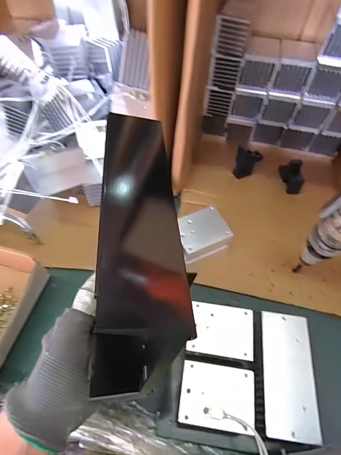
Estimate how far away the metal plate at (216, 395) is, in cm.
28.5
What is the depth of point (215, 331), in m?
0.32
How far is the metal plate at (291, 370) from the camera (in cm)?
29.8
